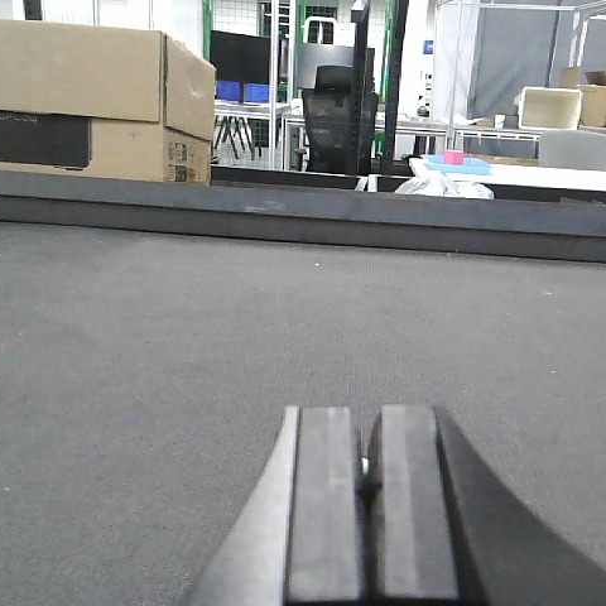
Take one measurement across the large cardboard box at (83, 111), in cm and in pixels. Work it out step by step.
True span ~ 21.4 cm
Edge pixels: (79, 174), (90, 26)
Apparent span = sqrt((90 - 79)**2 + (174 - 26)**2) = 148 px
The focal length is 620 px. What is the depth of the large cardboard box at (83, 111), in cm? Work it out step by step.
Distance = focal length * true span / apparent span = 620 * 21.4 / 148 = 89.6 cm
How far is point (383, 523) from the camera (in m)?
0.09
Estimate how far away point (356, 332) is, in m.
0.62
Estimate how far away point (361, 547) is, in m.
0.08
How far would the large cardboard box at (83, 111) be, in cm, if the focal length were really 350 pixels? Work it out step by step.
Distance = focal length * true span / apparent span = 350 * 21.4 / 148 = 50.6 cm
